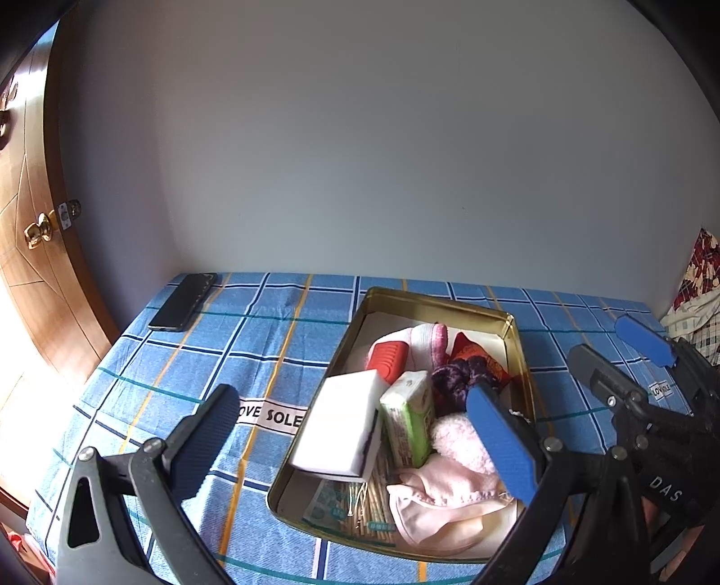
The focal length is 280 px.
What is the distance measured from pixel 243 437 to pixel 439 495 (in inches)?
7.27

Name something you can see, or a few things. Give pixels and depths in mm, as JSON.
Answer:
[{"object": "tin", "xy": [518, 342], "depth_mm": 275}]

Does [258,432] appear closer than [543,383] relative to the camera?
Yes

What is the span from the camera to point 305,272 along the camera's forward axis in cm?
48.9

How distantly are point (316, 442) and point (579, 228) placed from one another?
560 mm

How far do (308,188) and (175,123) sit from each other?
0.291 metres

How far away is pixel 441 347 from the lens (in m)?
0.259

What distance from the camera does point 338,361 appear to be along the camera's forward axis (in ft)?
0.887

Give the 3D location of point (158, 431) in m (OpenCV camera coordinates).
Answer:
(-0.210, 0.136, 0.221)

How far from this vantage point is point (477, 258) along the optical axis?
447 millimetres

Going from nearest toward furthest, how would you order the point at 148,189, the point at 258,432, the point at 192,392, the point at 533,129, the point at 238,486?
the point at 238,486, the point at 258,432, the point at 192,392, the point at 533,129, the point at 148,189

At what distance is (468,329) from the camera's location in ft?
1.144

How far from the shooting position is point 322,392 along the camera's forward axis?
0.692ft

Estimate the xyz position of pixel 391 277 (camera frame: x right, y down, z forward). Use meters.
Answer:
(0.070, -0.050, 0.481)

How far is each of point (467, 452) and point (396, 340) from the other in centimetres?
12.6

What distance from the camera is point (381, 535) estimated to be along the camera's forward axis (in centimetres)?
14.8

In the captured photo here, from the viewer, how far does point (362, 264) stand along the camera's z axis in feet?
1.552

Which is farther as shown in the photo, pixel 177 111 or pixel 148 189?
pixel 148 189
